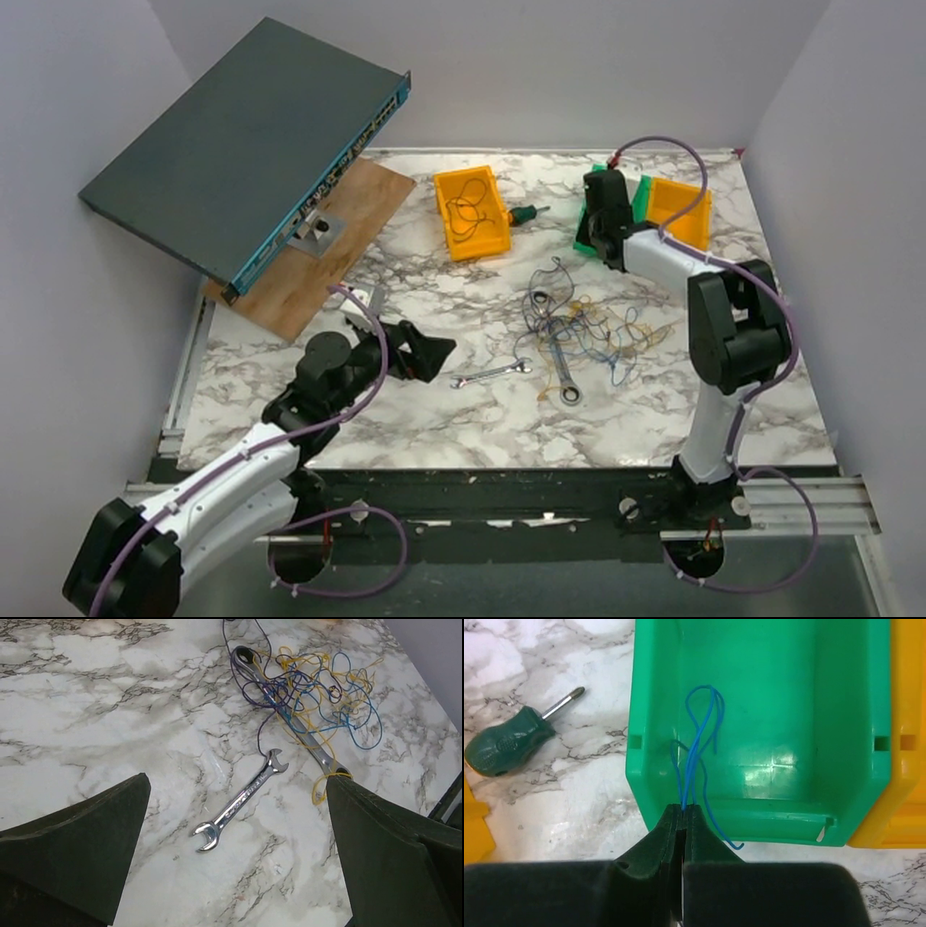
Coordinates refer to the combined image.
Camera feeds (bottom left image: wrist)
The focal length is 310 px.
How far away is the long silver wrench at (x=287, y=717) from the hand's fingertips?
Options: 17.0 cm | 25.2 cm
25.2 cm
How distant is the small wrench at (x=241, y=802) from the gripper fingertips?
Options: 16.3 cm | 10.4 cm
16.3 cm
